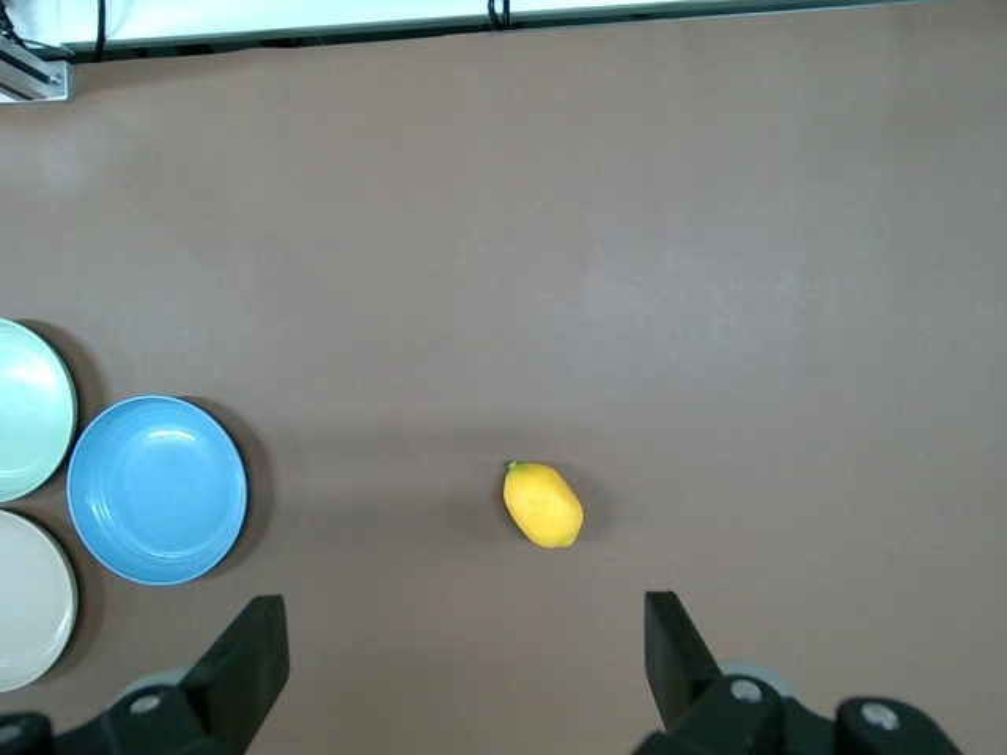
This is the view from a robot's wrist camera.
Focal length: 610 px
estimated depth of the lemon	55 cm
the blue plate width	20 cm
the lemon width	6 cm
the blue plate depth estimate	64 cm
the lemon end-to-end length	9 cm
